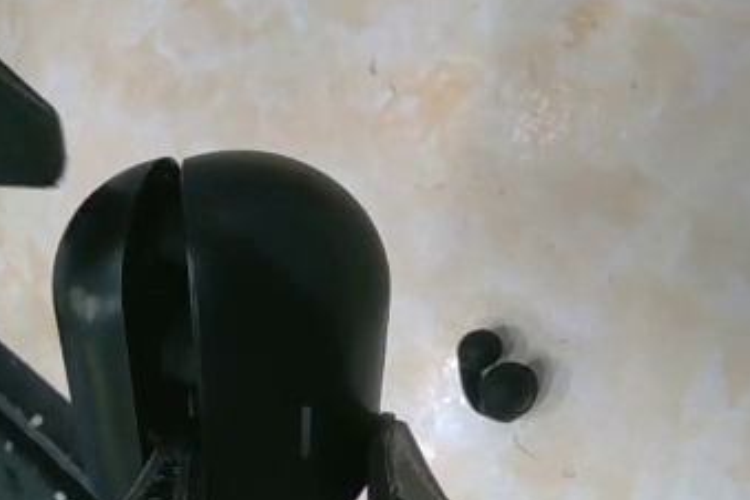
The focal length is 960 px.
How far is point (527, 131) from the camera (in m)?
0.271
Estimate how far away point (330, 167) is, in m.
0.318
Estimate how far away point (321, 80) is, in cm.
32.0
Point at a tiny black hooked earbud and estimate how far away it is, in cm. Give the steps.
Position in the image: (498, 379)
Edges: (457, 342), (525, 410)
Size in pixels = √((525 − 457)² + (410 − 342)²) = 96 px
Physical size ≈ 2.8 cm
Distance from the camera = focal length × physical size ÷ size in pixels = 960 × 2.8 ÷ 96 = 28.0 cm
